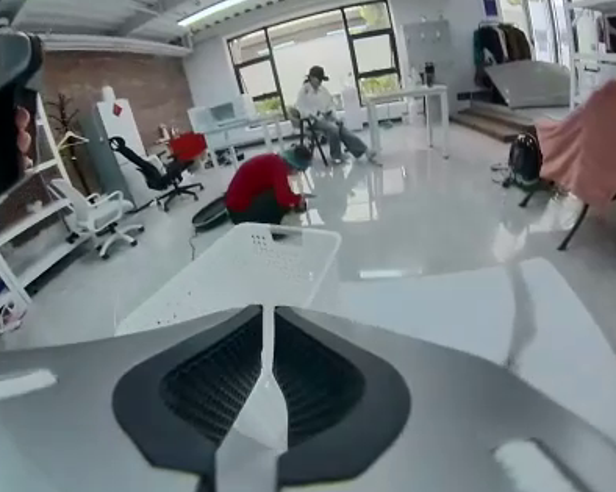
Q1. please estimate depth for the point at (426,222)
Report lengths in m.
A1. 1.538 m

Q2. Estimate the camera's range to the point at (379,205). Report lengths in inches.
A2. 72.4 in

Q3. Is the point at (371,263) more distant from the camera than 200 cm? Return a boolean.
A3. false

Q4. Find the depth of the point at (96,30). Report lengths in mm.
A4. 1713 mm

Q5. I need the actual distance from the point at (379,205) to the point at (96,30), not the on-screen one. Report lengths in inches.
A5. 182.1 in

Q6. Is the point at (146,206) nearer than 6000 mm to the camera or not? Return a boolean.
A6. true

